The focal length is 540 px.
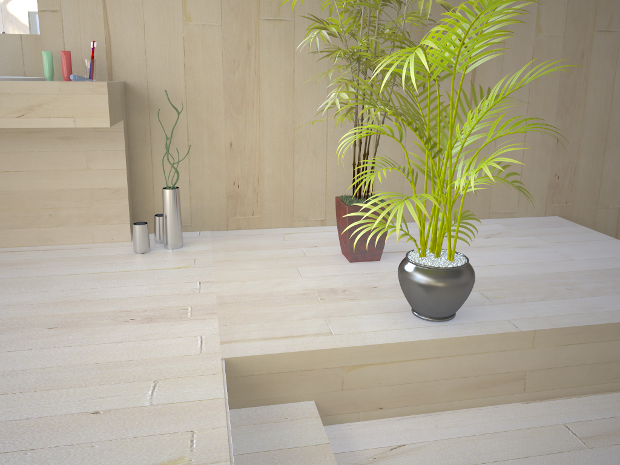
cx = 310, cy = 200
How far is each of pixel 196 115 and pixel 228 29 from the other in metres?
0.45

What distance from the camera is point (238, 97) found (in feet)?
8.96

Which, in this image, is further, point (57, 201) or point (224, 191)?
point (224, 191)

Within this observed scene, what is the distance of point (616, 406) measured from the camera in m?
1.80

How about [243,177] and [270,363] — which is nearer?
[270,363]

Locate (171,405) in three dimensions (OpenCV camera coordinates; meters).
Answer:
(-0.34, 0.51, 1.33)

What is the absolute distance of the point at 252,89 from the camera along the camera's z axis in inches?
108

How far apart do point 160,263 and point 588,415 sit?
1730 mm

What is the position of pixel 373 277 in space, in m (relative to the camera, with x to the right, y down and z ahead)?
(0.26, 0.32, 2.22)

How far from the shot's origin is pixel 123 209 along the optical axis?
2604 millimetres

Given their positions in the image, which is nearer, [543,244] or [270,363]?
[270,363]

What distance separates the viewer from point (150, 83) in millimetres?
2631

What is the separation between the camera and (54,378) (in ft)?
4.75

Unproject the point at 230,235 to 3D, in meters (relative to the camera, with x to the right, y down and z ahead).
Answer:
(-0.41, 0.18, 2.78)

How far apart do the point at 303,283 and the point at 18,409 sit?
1.09m

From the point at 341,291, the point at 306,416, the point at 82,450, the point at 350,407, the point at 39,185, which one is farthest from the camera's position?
the point at 39,185

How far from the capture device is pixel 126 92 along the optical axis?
262 cm

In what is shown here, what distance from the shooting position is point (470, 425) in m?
1.69

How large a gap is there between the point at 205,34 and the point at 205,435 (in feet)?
6.48

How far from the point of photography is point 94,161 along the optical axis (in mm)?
2529

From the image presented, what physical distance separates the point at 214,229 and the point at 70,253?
2.34ft

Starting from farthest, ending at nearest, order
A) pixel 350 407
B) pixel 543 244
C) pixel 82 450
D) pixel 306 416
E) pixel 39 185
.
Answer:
pixel 543 244
pixel 39 185
pixel 350 407
pixel 306 416
pixel 82 450

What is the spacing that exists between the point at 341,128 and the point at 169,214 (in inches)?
39.8
